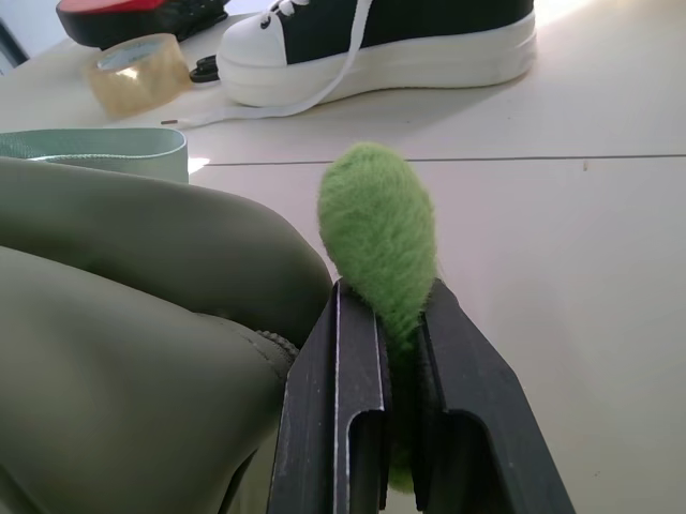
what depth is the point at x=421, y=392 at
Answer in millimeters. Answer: 63 mm
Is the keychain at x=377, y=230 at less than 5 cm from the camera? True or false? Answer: false
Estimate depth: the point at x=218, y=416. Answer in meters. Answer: 0.074 m
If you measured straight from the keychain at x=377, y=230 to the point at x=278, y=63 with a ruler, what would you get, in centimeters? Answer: 31.6 cm
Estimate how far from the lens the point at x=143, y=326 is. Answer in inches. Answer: 3.0 in
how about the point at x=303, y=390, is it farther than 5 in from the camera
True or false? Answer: false
